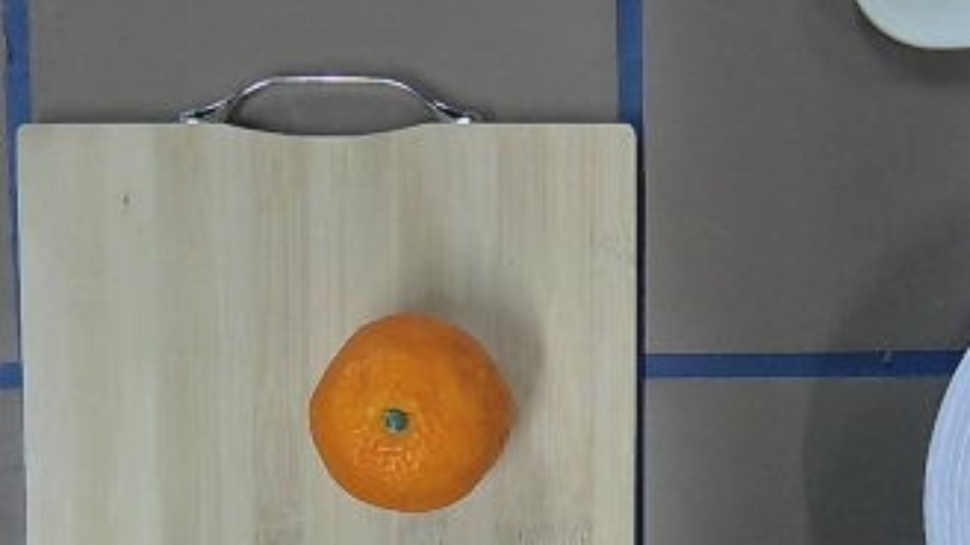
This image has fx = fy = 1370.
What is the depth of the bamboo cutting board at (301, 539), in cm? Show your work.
True size ~ 24.1 cm
Edge pixels: (30, 539), (632, 539)
Apparent size = 632 - 30 = 602 px
Distance from the camera = focal length * true size / apparent size = 1370 * 24.1 / 602 = 54.8 cm
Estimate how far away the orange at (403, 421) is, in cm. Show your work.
True size ~ 7.1 cm
Edge pixels: (340, 484), (480, 345)
Apparent size = sqrt((480 - 340)**2 + (484 - 345)**2) = 197 px
Distance from the camera = focal length * true size / apparent size = 1370 * 7.1 / 197 = 49.4 cm
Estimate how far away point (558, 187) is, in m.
0.533
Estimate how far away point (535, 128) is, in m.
0.532
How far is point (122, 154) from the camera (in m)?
0.538
